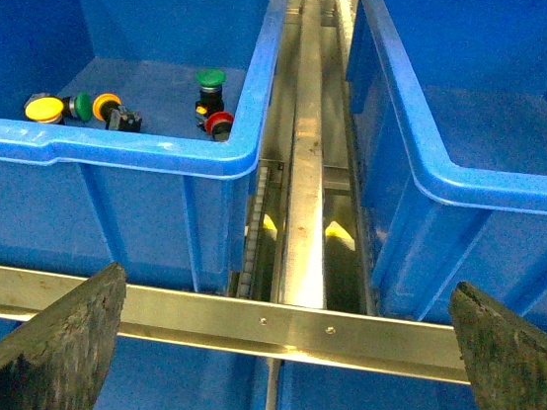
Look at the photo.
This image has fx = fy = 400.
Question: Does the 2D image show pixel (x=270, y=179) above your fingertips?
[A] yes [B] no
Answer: A

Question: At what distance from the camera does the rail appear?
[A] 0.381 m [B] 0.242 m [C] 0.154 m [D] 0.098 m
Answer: A

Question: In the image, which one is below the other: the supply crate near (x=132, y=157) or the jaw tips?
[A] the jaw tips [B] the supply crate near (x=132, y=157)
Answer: A

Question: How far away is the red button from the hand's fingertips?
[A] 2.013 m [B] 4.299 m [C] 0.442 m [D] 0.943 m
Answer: C

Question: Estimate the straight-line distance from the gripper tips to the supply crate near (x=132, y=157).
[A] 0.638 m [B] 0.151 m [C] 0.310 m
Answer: B

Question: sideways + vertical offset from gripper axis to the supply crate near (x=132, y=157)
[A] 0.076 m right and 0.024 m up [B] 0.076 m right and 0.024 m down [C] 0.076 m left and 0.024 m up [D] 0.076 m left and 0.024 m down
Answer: D

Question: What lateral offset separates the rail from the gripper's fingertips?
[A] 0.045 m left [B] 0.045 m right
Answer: B

